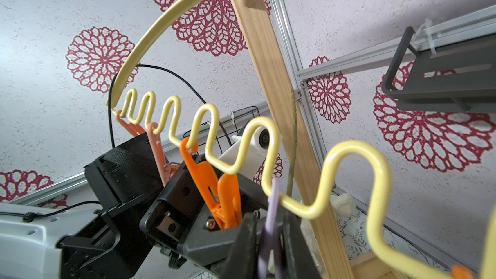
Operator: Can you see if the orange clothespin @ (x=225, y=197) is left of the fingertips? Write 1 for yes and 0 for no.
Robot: 1
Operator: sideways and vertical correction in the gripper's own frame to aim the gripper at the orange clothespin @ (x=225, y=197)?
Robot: 33 mm to the left, 26 mm down
